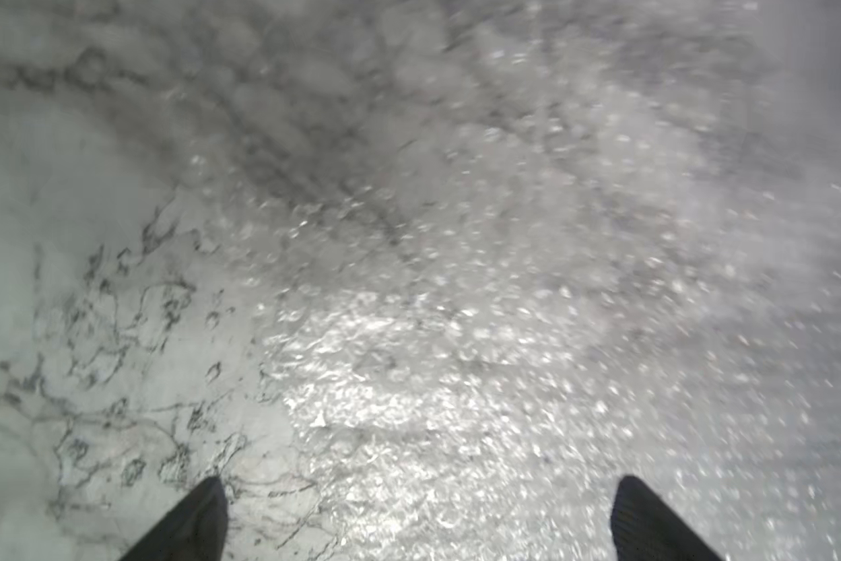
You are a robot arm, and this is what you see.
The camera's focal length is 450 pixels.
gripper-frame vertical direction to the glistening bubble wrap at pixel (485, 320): Down.
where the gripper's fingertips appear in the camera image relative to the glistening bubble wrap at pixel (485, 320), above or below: Below.
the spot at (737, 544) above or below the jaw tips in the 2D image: Below.
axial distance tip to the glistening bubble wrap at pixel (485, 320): 0.08 m.
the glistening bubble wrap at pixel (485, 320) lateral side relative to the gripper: Right.
